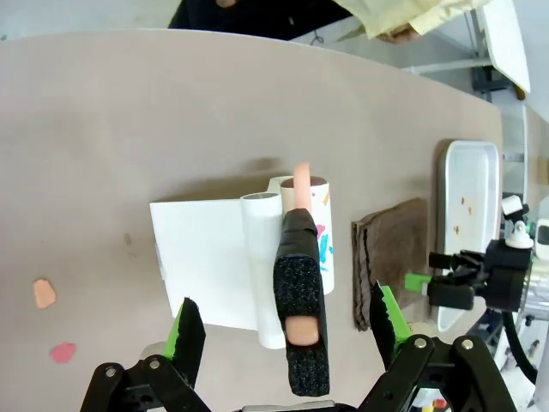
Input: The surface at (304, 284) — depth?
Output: Approx. 13.0 cm.
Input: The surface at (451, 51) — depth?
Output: Approx. 210.1 cm.
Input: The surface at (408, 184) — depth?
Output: Approx. 42.8 cm.
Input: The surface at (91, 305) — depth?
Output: Approx. 21.5 cm.
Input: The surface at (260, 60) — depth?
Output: Approx. 26.8 cm.
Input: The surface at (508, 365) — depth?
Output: Approx. 170.9 cm.
